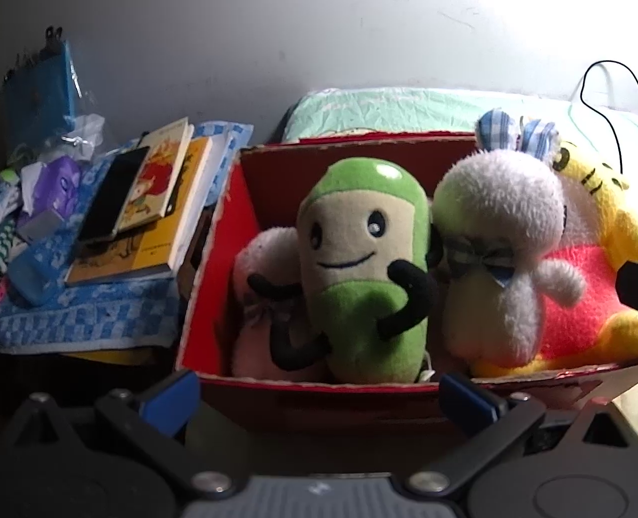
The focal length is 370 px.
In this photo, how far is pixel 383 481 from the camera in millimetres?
58

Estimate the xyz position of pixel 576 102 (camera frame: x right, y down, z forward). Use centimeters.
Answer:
(45.5, -28.9, 50.1)

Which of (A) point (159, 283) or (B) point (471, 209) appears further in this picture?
(A) point (159, 283)

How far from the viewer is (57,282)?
43.2cm

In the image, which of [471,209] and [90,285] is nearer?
[471,209]

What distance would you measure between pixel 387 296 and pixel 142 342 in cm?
29.9

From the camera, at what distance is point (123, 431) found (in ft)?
0.23

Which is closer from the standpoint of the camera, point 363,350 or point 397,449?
point 363,350

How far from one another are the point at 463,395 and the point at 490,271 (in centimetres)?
9.5

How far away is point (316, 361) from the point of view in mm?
186

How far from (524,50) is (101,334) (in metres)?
0.73

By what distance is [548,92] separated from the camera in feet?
1.66

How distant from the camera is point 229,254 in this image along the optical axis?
0.26 meters

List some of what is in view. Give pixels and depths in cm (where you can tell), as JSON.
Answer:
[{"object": "yellow toy", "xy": [605, 271], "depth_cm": 17.6}, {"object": "green toy", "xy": [363, 271], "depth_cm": 17.5}, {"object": "pale pink toy", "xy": [261, 301]}, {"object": "blue checked towel", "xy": [76, 321], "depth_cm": 38.6}, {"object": "red box", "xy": [211, 301], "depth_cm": 22.2}, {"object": "dark phone", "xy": [111, 202], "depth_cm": 44.7}]

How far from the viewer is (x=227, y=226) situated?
10.07 inches

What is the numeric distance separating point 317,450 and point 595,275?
23.3 cm

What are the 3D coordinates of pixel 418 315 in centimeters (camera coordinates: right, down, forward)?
(4.4, 2.5, 15.9)

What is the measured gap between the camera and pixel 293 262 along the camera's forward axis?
0.753ft
